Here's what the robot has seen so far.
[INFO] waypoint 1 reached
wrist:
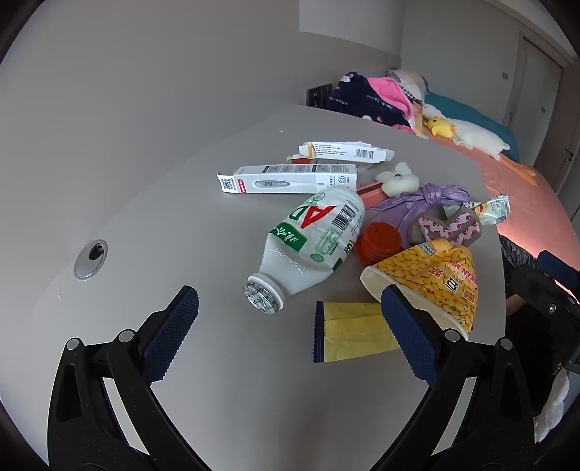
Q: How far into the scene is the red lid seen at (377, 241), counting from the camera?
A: The depth of the red lid seen at (377, 241) is 18.3 cm.
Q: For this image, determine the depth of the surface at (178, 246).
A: The range from the camera to the surface at (178, 246) is 21.7 cm.
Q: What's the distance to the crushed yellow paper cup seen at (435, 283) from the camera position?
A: The estimated depth of the crushed yellow paper cup seen at (435, 283) from the camera is 13.7 cm.
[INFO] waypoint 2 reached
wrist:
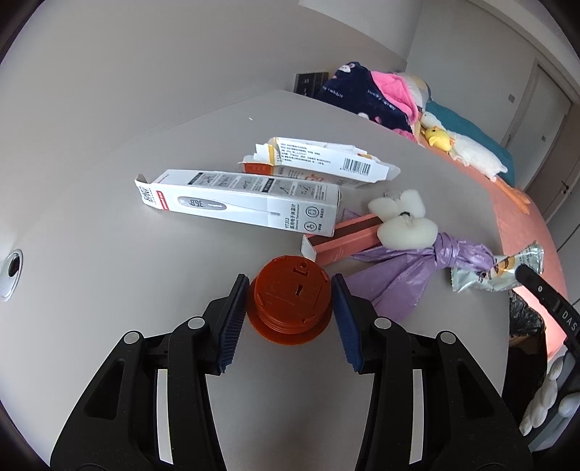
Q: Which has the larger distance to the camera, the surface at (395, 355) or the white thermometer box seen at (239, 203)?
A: Of the pair the surface at (395, 355) and the white thermometer box seen at (239, 203), the one farther out is the white thermometer box seen at (239, 203).
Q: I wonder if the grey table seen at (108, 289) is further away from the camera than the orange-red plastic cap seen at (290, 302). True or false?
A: True.
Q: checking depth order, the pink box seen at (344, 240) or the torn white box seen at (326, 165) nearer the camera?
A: Comparing the pink box seen at (344, 240) and the torn white box seen at (326, 165), the smaller distance from the camera belongs to the pink box.
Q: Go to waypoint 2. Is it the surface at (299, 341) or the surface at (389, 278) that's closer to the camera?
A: Checking the surface at (299, 341) against the surface at (389, 278), the one with less depth is the surface at (299, 341).
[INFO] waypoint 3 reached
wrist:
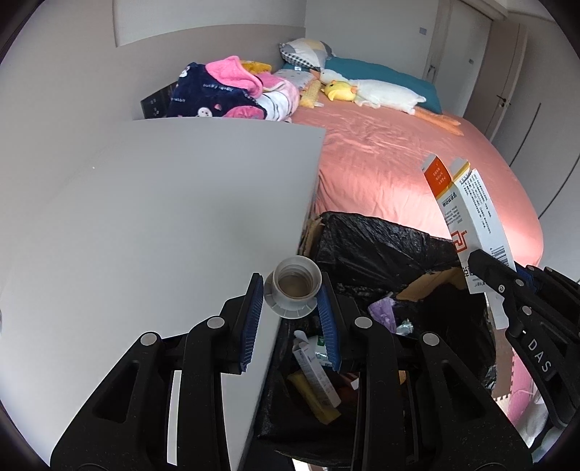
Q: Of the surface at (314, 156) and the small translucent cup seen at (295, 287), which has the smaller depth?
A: Of the surface at (314, 156) and the small translucent cup seen at (295, 287), nearest the camera position is the small translucent cup seen at (295, 287).
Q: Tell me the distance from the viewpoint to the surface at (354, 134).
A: Looking through the camera, the surface at (354, 134) is about 95.6 cm away.
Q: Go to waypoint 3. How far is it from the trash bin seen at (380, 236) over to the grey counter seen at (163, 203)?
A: The trash bin seen at (380, 236) and the grey counter seen at (163, 203) are 34.0 cm apart.
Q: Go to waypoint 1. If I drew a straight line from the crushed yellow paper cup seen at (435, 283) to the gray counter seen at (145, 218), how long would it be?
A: The distance from the crushed yellow paper cup seen at (435, 283) to the gray counter seen at (145, 218) is 32.1 cm.
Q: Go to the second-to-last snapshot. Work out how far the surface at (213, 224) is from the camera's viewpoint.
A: From where the picture was taken, the surface at (213, 224) is about 16.9 cm away.
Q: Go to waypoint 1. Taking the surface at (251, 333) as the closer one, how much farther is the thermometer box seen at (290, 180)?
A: The depth offset of the thermometer box seen at (290, 180) relative to the surface at (251, 333) is 8.6 cm.
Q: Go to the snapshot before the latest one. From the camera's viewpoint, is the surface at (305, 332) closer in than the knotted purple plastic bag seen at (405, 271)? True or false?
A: True.
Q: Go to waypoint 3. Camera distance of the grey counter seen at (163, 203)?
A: The grey counter seen at (163, 203) is at a depth of 24.8 cm.
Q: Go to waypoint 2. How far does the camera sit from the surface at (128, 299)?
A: The camera's distance to the surface at (128, 299) comes out to 11.7 cm.
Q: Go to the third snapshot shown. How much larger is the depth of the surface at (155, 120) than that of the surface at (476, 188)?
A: From the viewpoint, the surface at (155, 120) is farther than the surface at (476, 188) by approximately 29.1 cm.
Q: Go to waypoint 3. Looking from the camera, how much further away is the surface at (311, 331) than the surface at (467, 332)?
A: The surface at (311, 331) is farther from the camera than the surface at (467, 332) by 14.8 cm.
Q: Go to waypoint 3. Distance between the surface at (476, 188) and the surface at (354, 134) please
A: The 3D distance between the surface at (476, 188) and the surface at (354, 134) comes to 95.4 cm.
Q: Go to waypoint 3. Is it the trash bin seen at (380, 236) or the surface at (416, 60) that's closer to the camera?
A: The trash bin seen at (380, 236) and the surface at (416, 60) differ in depth, and the closer of them is the trash bin seen at (380, 236).
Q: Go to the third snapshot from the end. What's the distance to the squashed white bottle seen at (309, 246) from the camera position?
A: Seen from the camera, the squashed white bottle seen at (309, 246) lies at a depth of 18.4 cm.
